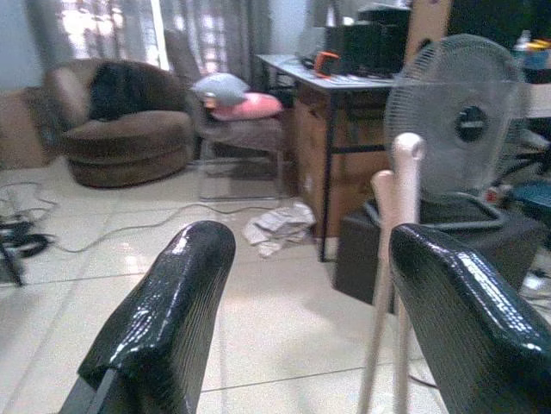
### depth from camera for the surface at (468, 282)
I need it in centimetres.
~6.8 centimetres

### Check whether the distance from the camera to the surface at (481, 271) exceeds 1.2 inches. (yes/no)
yes

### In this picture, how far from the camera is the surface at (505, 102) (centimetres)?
~100.4 centimetres

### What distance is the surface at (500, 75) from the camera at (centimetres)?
~98.1 centimetres

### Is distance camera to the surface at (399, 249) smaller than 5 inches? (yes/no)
yes

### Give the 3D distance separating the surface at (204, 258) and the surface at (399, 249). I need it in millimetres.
~53 millimetres

